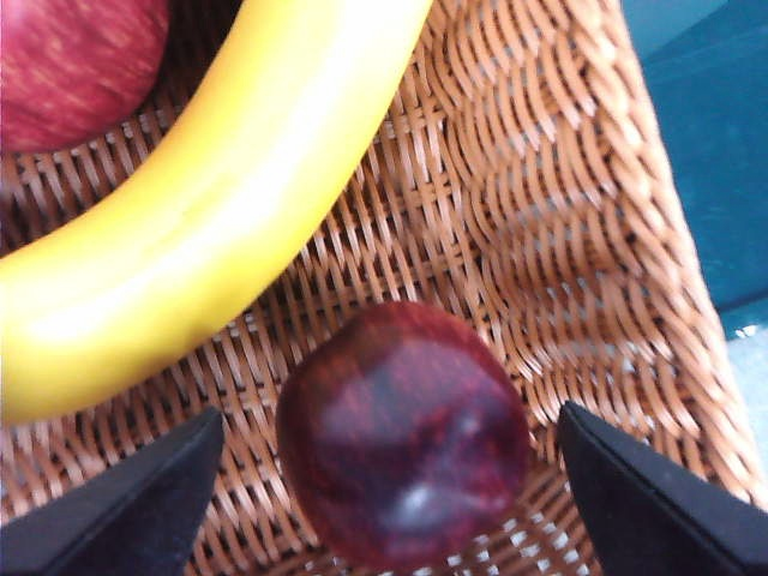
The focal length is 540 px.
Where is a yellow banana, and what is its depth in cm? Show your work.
Position in the image: (205, 227)
Edge pixels: (154, 150), (283, 271)
Size in the image = √((283 − 154)² + (271 − 150)²) = 177 px
Real size ≈ 4.2 cm
Depth = focal length × real size ÷ size in the image = 540 × 4.2 ÷ 177 = 12.8 cm
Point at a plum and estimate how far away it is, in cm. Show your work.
Position in the image: (401, 438)
Edge pixels: (333, 336), (470, 540)
Size in the image = √((470 − 333)² + (540 − 336)²) = 246 px
Real size ≈ 5.3 cm
Depth = focal length × real size ÷ size in the image = 540 × 5.3 ÷ 246 = 11.6 cm
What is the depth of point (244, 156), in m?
0.13
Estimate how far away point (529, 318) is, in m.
0.17
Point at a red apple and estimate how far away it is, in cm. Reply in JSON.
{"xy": [71, 66], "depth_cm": 11.4}
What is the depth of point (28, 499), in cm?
16.6
